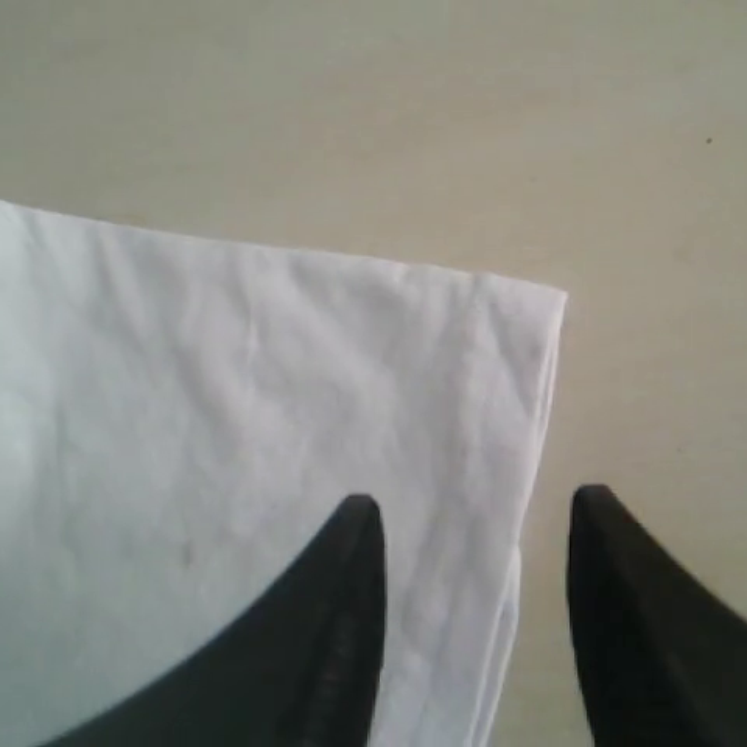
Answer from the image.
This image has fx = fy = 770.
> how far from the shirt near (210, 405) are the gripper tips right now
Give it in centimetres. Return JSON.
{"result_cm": 10.8}
